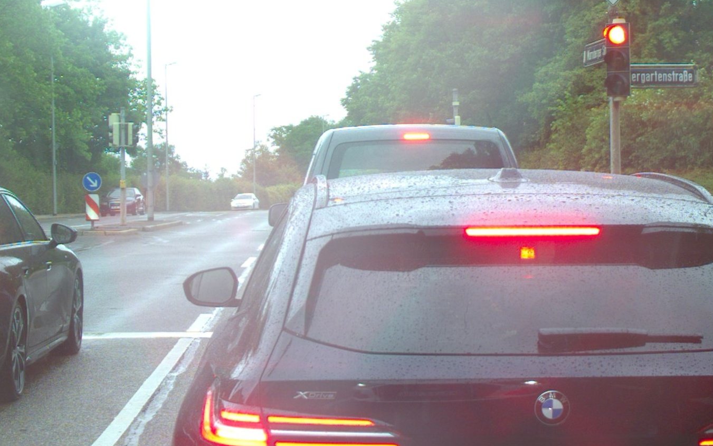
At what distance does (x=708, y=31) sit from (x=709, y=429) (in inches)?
2190

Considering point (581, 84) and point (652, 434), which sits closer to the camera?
point (652, 434)

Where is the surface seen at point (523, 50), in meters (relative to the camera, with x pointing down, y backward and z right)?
(-6.10, -64.35, 5.95)

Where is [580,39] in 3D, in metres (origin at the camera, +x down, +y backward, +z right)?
(-6.65, -65.87, 8.19)

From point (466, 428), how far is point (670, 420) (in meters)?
0.47

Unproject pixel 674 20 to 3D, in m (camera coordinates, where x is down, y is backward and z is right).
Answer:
(-6.36, -57.16, 10.10)

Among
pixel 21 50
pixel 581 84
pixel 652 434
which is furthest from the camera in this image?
pixel 21 50

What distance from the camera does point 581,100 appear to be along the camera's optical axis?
55.6 metres

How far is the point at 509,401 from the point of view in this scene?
4.20 metres

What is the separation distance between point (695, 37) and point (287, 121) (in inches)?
1860

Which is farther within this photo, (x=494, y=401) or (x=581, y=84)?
(x=581, y=84)

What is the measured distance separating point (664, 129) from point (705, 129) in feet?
5.89

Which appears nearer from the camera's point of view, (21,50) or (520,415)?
(520,415)

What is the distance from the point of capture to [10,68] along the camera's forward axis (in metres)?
79.6

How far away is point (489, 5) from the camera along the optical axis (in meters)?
65.7

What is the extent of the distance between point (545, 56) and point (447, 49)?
21.1ft

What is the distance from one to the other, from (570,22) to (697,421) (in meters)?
60.2

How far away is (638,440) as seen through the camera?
13.6 feet

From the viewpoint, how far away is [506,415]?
4.20 meters

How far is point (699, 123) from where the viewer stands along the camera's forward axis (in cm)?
4981

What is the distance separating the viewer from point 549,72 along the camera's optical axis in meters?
66.1

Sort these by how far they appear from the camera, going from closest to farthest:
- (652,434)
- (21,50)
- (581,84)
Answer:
(652,434)
(581,84)
(21,50)

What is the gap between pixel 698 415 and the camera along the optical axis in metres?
4.20
